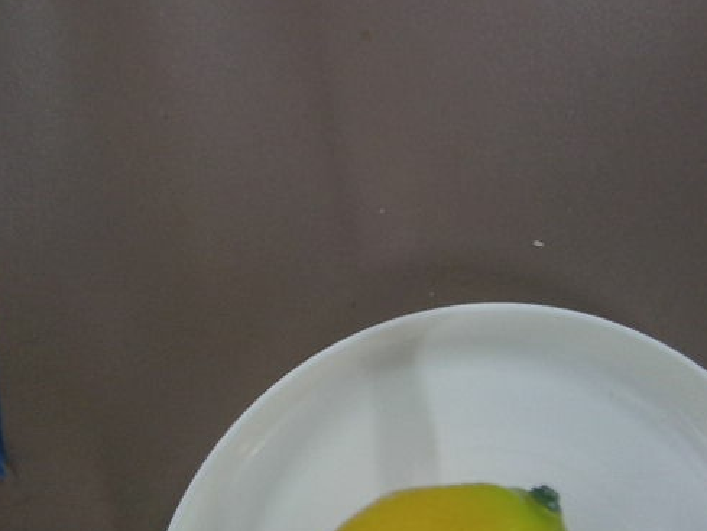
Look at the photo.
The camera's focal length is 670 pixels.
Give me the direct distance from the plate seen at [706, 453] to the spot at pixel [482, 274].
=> Looks like 7.8cm.
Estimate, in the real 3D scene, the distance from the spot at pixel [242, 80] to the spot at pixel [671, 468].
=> roughly 16.3cm
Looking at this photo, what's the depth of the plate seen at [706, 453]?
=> It's about 18.4cm away.
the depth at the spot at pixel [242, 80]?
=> Maybe 19.4cm.
